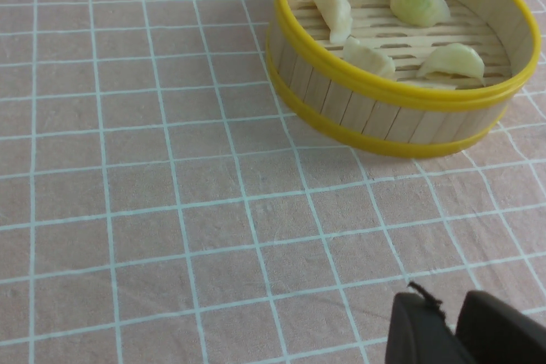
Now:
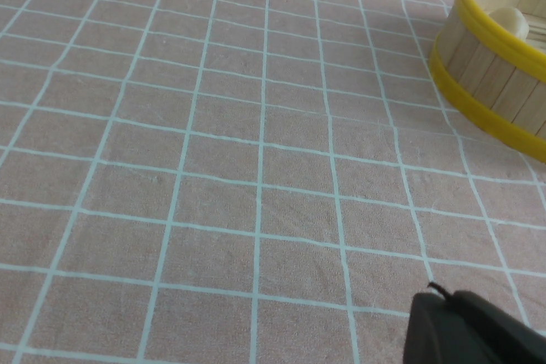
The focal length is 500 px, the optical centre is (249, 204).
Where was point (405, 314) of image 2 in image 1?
[256, 362]
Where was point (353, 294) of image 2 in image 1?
[209, 358]
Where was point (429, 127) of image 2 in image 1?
[269, 143]
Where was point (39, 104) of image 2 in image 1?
out of view
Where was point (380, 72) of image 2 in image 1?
[218, 85]
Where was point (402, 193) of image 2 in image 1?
[247, 231]
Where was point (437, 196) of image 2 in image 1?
[279, 223]
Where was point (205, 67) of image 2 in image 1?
[38, 133]
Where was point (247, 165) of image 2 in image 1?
[98, 246]
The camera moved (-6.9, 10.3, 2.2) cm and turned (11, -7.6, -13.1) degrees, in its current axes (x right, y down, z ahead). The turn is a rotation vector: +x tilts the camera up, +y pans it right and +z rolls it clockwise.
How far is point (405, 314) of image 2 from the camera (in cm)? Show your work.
Same point in image 1: (256, 362)
Lens distortion: small
Corrected for the turn = (256, 362) rotated by (-11, 7.6, 13.1) degrees = (275, 482)
Disparity in y = 482 − 314 = 168 px
Pixels from centre = 482 − 204 = 278 px
Depth = (focal length × move down − pixels from centre × move ahead) / disparity = (500 × 10.3 − 278 × 2.2) / 168 = (5150 − 611.6) / 168 = 4538.4 / 168 = 27.0 cm
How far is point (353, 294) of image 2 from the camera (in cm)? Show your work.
Same point in image 1: (209, 358)
Lens distortion: small
Corrected for the turn = (209, 358) rotated by (-11, 7.6, 13.1) degrees = (227, 462)
Disparity in y = 462 − 294 = 168 px
Pixels from centre = 462 − 204 = 258 px
Depth = (focal length × move down − pixels from centre × move ahead) / disparity = (500 × 10.3 − 258 × 2.2) / 168 = (5150 − 567.6) / 168 = 4582.4 / 168 = 27.3 cm
